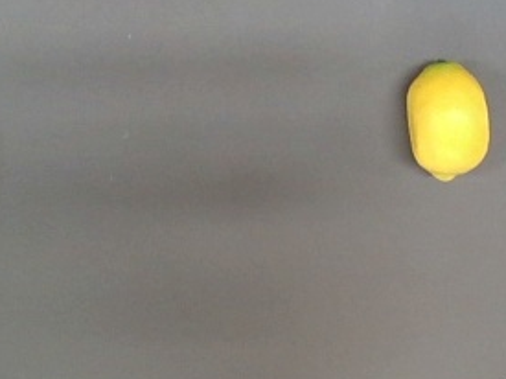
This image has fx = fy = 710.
Prompt: Considering the gripper fingers open to 38 mm, is the lemon near 444,98 narrow enough to fit between them? Answer yes or no.
Response: No.

Prompt: what sideways direction should the lemon near 444,98 move in to be centred in the image horizontally?
Response: left

